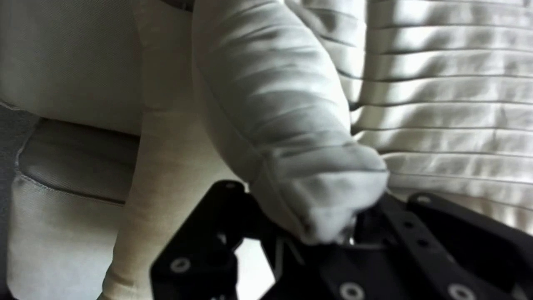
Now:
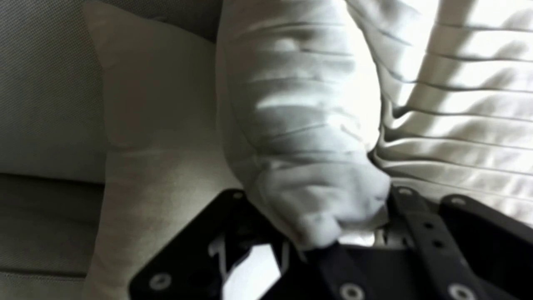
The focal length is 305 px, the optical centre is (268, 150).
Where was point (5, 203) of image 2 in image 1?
[65, 144]
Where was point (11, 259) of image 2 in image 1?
[71, 185]
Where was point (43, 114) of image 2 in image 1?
[93, 76]
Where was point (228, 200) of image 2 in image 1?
on the gripper
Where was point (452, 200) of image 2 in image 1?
moved
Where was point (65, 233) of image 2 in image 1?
[108, 170]
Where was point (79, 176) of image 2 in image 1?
[119, 128]
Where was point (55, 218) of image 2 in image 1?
[101, 158]
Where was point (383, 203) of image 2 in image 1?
moved
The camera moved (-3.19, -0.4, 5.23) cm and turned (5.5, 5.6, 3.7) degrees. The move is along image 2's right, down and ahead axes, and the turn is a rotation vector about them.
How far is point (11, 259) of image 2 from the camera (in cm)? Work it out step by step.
Same point in image 1: (71, 185)
Lens distortion: small
Without the rotation = (71, 185) rotated by (-5.5, -5.6, -3.7) degrees = (25, 234)
Shift in y = 234 − 259 = -25 px
Pixels from centre = 234 − 150 = 84 px
Depth = (focal length × move down − pixels from centre × move ahead) ÷ shift = (305 × (-0.4) − 84 × 5.23) ÷ (-25) = (-122 − 439.32) ÷ (-25) = -561.32 ÷ (-25) = 22.5 cm
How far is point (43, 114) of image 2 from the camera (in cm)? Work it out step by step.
Same point in image 1: (93, 76)
Lens distortion: small
Without the rotation = (93, 76) rotated by (-5.5, -5.6, -3.7) degrees = (51, 116)
Shift in x = 51 − 43 = 8 px, too small to triangulate
Depth by eye ≈ 23.8 cm
